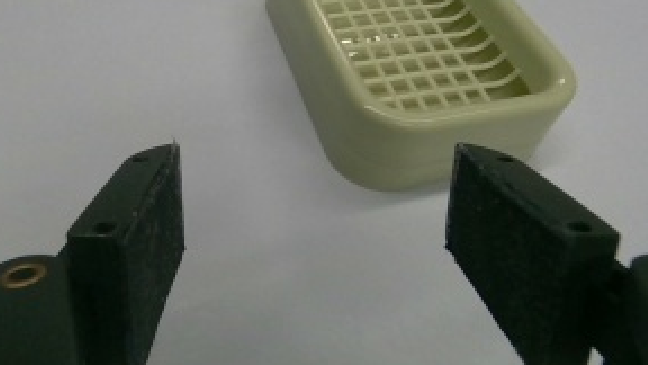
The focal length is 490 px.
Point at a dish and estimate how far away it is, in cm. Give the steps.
Position in the image: (417, 50)
Endpoints: (300, 87), (512, 0)
Size in the image = sqrt((512 - 300)^2 + (87 - 0)^2) = 229 px
Physical size: about 9.2 cm
Depth = focal length * physical size / size in the image = 490 * 9.2 / 229 = 19.7 cm
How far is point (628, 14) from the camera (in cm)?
24.7
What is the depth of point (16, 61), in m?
0.196
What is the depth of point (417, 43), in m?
0.200
